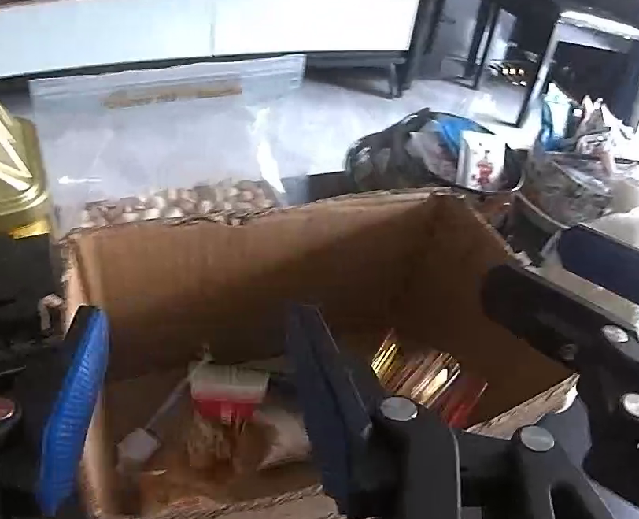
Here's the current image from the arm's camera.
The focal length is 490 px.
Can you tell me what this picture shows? Dark gripper jaws, one with a blue tip, are held over an open cardboard box with a few small items inside, with a clear bag of small pale brown pieces and other household clutter behind it.
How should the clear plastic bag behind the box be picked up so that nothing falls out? Gently, by its top edge, kept upright
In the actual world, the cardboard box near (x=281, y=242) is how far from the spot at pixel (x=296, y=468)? 15.2 cm
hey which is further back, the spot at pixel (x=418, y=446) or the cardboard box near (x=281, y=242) the cardboard box near (x=281, y=242)
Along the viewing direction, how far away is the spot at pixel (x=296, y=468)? 30.3 cm
